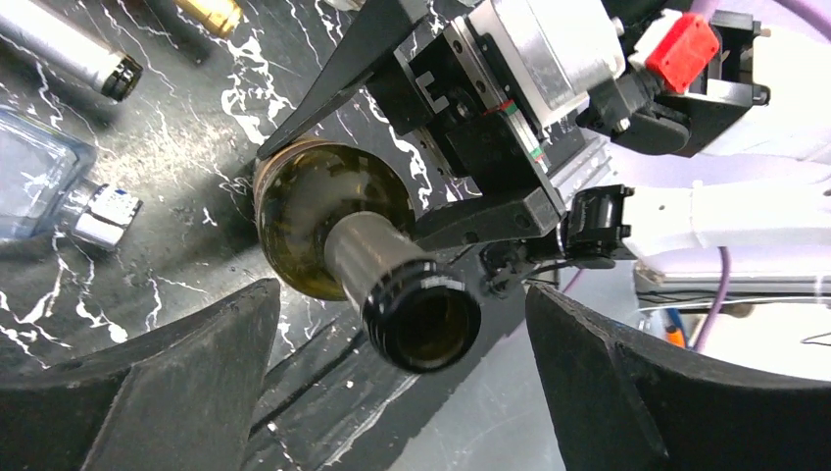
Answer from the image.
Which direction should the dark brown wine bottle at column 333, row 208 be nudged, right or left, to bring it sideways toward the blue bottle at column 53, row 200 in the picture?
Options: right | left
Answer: left
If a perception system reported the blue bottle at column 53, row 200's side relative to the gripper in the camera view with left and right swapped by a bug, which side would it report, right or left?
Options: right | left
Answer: right
